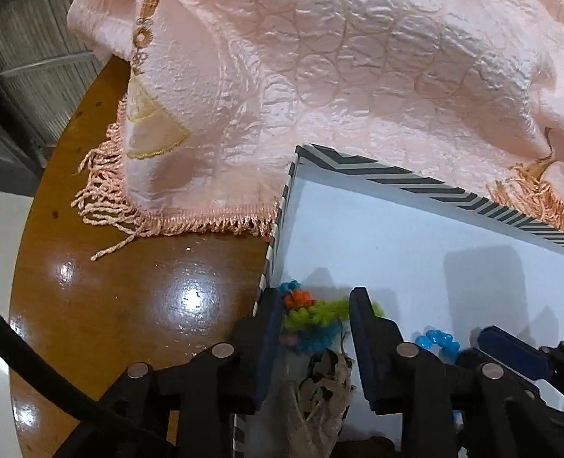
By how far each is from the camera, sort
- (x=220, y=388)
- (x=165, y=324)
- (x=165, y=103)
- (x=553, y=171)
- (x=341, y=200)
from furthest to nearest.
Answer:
(x=553, y=171)
(x=341, y=200)
(x=165, y=324)
(x=165, y=103)
(x=220, y=388)

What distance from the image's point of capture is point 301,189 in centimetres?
17.0

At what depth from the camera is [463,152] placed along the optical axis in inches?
8.11

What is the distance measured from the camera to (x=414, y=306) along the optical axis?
0.525 feet

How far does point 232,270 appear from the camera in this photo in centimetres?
16.2

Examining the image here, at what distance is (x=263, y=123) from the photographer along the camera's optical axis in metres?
0.180

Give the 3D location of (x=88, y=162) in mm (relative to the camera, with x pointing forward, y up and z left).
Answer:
(166, 46, 140)

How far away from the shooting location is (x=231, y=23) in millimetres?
145

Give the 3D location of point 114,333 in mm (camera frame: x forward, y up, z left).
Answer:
(142, -62, 102)

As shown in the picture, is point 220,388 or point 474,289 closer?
point 220,388

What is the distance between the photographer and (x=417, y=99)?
173 millimetres

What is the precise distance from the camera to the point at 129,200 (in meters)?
0.156

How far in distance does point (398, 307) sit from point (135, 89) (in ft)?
0.621

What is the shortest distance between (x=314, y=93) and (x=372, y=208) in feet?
0.296

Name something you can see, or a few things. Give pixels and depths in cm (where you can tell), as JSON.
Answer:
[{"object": "pink fringed cloth", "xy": [362, 65], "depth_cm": 15.3}, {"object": "multicolour bead bracelet", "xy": [311, 315]}, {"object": "blue bead bracelet", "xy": [437, 339]}, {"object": "leopard-print scrunchie", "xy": [321, 404], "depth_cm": 10.8}, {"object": "striped-rim tray", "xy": [457, 193], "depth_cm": 15.0}]

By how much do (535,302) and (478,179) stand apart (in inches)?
4.99

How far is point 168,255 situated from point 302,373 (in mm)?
101

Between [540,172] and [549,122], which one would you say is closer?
[549,122]
